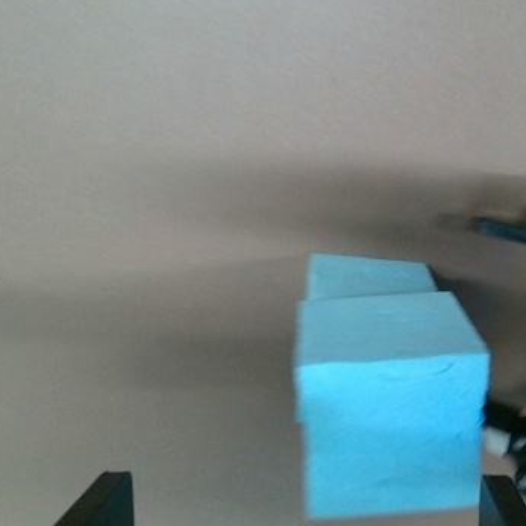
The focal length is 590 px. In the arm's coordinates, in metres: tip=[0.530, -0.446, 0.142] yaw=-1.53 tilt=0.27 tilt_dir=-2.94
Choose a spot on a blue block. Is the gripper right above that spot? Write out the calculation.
Blue block: pixel (335, 275)
Where the gripper would land: (309, 418)
Offset right in the picture: about 0.012 m
Offset up in the picture: about 0.016 m
Picture right, in the arm's axes = (cos(yaw), sin(yaw)) = (cos(-1.53), sin(-1.53)) = (0.041, -0.999)
Picture up, in the arm's axes = (-sin(yaw), cos(yaw)) = (0.999, 0.041)
Move = offset right * picture right + offset up * picture up = 0.012 * (0.041, -0.999) + 0.016 * (0.999, 0.041) = (0.016, -0.011) m
New position = tip + move = (0.530, -0.446) + (0.016, -0.011) = (0.546, -0.457) m
Length of the move = sqrt(0.016^2 + (-0.011)^2) = 0.019 m
Lined up (within 0.02 m)? 0.019 < 0.02, so yes
